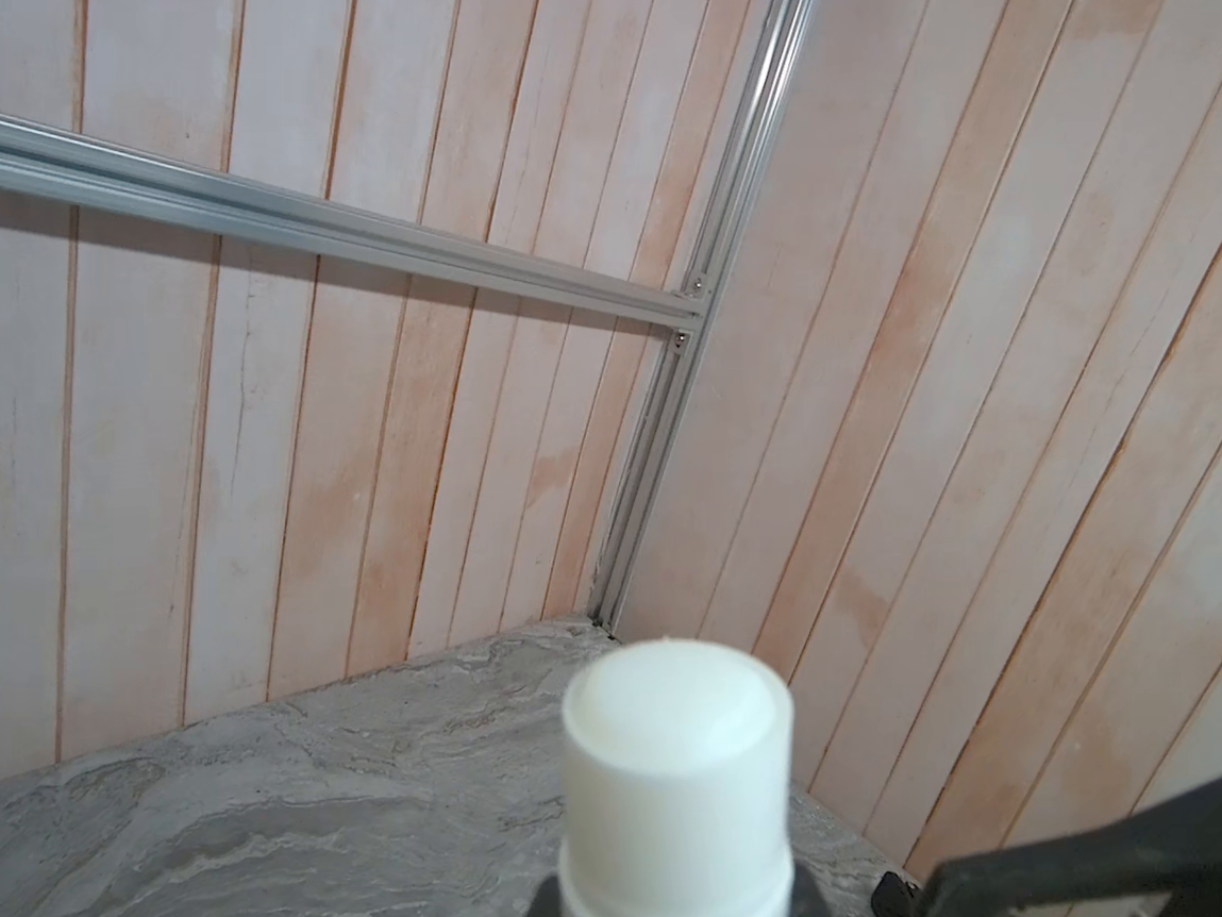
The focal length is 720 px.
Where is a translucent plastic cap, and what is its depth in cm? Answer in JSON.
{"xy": [674, 712], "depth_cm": 7.1}
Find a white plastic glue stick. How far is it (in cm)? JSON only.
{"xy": [674, 859], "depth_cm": 6.8}
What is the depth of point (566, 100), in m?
0.627
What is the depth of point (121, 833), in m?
0.463
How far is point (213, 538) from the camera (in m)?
0.538
